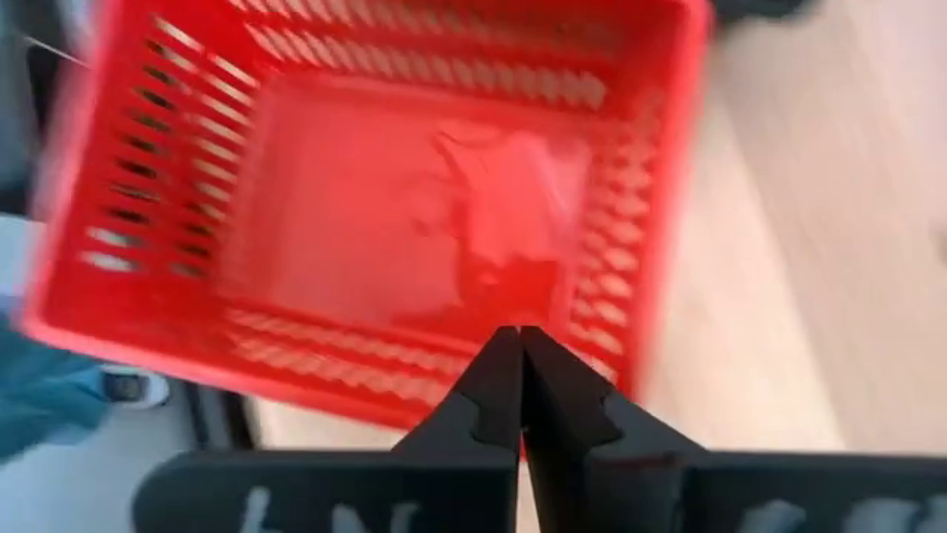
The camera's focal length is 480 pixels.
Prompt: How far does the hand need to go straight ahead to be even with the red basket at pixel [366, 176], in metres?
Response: 0.076 metres

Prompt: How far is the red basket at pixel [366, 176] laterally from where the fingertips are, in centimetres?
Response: 4.9 centimetres to the left

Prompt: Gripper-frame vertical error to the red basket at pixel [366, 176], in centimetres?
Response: 2.6 centimetres up

